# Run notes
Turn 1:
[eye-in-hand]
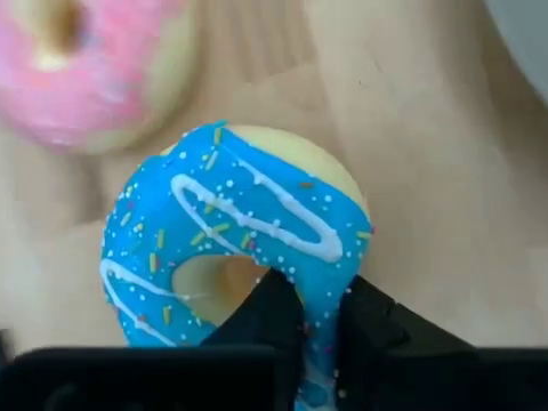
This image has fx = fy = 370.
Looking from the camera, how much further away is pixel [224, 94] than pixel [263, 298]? About 54 millimeters.
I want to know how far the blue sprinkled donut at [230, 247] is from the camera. About 89 millimeters.
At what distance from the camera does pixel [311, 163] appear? About 86 millimeters.
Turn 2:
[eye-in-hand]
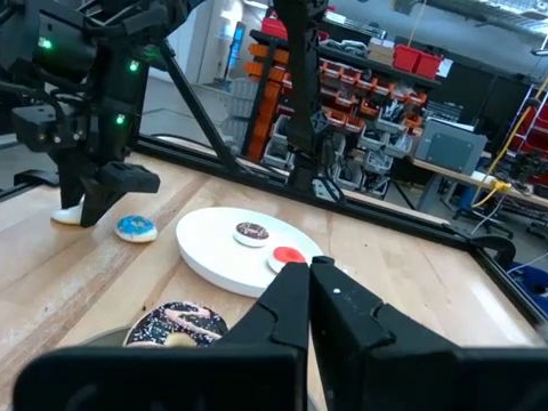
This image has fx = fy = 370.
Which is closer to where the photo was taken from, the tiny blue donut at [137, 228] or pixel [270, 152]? The tiny blue donut at [137, 228].
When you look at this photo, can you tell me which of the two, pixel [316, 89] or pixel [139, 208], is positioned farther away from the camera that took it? Pixel [316, 89].
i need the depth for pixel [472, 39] About 4009 millimeters.
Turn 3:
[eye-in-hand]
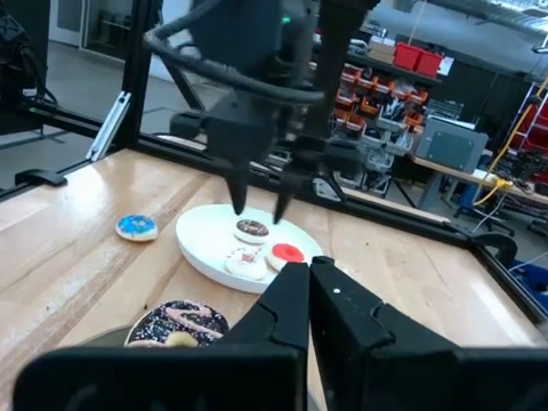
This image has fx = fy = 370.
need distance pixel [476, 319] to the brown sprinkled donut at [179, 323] About 405 millimeters.
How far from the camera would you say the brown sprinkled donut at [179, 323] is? About 268 millimeters.
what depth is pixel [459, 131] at About 2052 millimeters.
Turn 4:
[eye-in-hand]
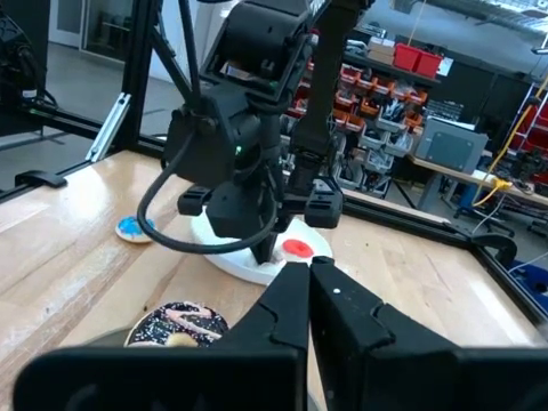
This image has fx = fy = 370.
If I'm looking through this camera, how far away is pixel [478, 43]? About 3979 millimeters.
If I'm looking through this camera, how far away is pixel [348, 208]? About 716 millimeters.
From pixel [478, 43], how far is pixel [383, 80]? About 2668 millimeters.
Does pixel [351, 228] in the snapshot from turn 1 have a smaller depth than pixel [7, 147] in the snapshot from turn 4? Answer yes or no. Yes.
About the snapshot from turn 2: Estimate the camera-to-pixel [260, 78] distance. About 2348 millimeters.
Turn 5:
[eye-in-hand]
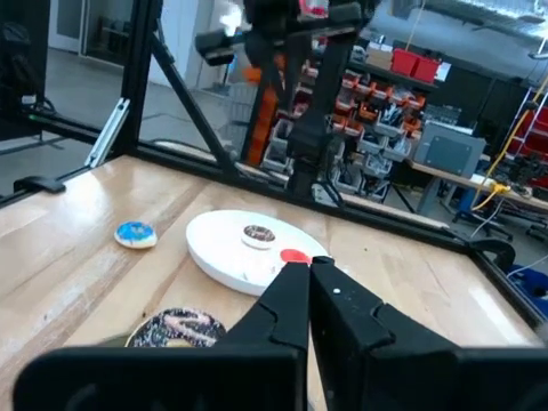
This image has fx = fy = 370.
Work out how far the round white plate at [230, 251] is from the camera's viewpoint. About 469 millimeters.
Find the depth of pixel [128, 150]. About 717 millimeters.
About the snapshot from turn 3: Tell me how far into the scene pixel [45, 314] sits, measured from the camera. About 299 millimeters.
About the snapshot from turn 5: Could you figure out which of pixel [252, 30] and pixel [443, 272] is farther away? Pixel [443, 272].
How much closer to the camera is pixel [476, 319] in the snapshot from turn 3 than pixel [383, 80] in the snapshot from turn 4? 1620 millimeters.
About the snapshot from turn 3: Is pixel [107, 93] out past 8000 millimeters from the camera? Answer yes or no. No.
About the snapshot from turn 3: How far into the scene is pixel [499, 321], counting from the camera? About 495 millimeters.
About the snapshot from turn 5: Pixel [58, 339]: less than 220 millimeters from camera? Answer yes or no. No.
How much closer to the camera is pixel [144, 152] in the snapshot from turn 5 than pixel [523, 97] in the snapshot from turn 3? 2803 millimeters.
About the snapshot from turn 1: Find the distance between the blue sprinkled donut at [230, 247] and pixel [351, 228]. About 29 millimeters.
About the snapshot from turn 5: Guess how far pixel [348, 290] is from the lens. About 82 millimeters.
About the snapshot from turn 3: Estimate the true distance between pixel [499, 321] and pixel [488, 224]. About 3352 millimeters.
